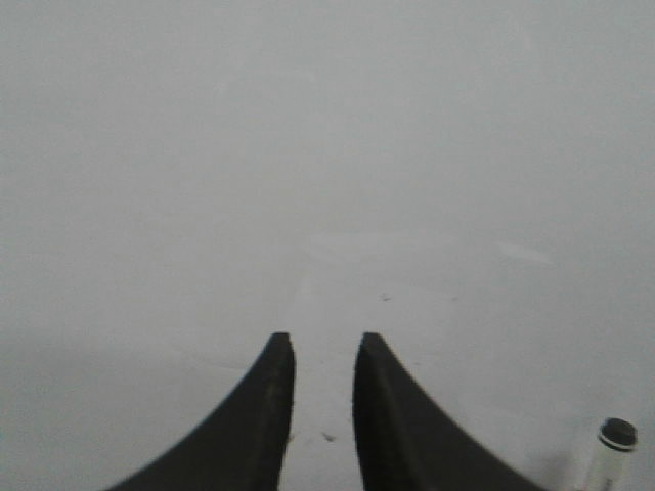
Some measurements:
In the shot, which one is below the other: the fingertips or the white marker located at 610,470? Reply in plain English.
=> In the shot, the white marker located at 610,470 is below the fingertips.
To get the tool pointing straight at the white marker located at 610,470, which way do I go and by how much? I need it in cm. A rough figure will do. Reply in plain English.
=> Centering the claw on the white marker located at 610,470 means moving it 14 centimeters right and 12 centimeters down.
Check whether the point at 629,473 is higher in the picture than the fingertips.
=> No.
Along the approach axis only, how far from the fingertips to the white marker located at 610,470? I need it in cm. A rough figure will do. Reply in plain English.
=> To be level with the white marker located at 610,470, the gripper must still advance 9 centimeters.
